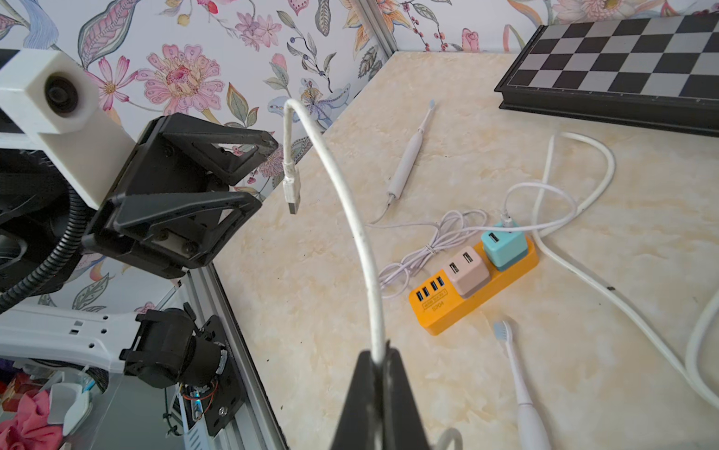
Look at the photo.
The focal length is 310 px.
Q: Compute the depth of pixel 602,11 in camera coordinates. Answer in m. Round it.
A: 0.43 m.
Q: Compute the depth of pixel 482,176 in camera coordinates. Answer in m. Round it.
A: 0.47 m.
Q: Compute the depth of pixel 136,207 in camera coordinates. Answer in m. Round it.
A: 0.19 m.
